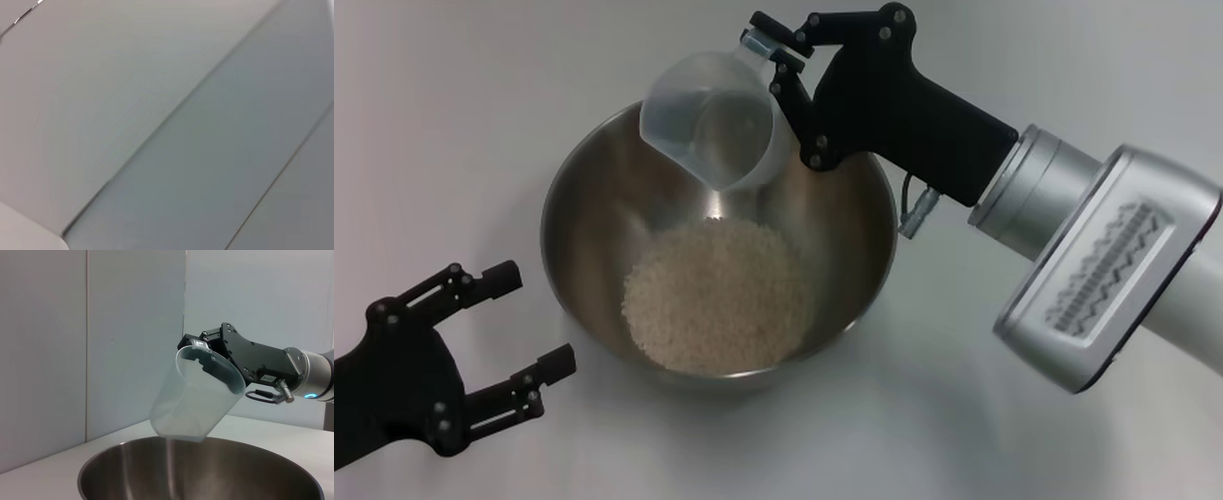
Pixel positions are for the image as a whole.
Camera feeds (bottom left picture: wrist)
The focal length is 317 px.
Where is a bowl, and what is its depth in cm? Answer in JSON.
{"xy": [201, 472], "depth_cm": 38.7}
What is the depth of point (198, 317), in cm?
89.9
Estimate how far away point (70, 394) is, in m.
0.582
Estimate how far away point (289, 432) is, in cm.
73.8
